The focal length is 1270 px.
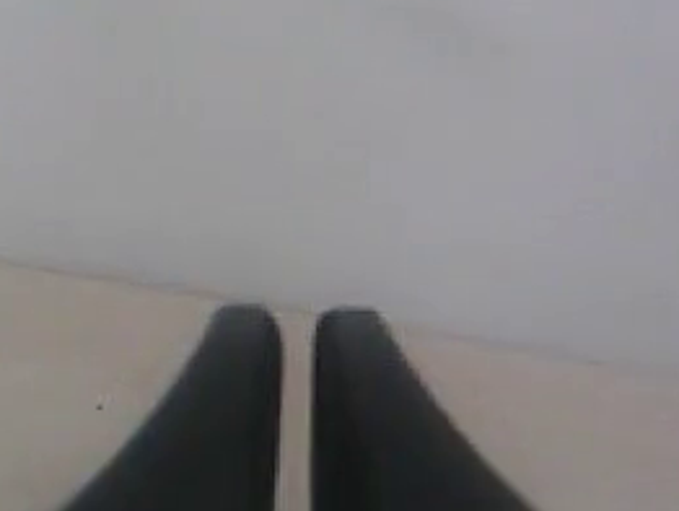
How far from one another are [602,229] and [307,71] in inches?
6.78

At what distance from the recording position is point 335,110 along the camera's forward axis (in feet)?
2.068

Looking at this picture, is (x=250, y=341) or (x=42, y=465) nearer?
(x=250, y=341)

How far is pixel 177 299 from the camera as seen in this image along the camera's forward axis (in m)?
0.693

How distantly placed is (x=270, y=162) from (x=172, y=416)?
55.5cm

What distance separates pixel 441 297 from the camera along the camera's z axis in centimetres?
68.0

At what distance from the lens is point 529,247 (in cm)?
66.4

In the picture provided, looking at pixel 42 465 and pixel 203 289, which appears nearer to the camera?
pixel 42 465

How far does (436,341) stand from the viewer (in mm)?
699

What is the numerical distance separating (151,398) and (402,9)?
0.717ft

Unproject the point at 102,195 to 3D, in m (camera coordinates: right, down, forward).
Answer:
(-0.123, -0.031, 0.663)

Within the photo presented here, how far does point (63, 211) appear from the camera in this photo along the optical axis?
66.8cm

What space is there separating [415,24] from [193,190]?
146 mm

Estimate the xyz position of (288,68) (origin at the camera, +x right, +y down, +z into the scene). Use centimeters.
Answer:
(-2.5, -9.2, 62.1)

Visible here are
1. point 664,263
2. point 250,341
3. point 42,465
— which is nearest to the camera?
point 250,341

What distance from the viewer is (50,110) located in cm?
64.0

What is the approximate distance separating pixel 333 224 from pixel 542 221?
0.353 feet

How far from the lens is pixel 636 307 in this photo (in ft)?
2.224

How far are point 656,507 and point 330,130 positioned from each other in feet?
0.760

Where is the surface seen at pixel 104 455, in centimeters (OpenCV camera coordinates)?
(-10.0, 8.4, 56.0)

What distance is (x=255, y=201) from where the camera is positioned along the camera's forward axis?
0.658 metres

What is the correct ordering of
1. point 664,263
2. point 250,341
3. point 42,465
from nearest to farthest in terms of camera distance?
point 250,341 < point 42,465 < point 664,263

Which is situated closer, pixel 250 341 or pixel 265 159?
pixel 250 341
